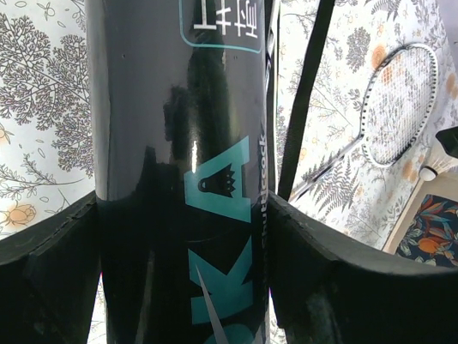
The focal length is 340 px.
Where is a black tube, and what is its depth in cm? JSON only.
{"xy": [178, 96], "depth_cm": 9.6}
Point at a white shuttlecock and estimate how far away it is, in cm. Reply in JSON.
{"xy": [439, 162], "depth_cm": 71.0}
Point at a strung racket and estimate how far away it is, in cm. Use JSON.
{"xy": [401, 93], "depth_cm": 56.1}
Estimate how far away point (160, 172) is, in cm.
9.8
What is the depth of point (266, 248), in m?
0.119
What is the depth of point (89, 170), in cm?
28.8
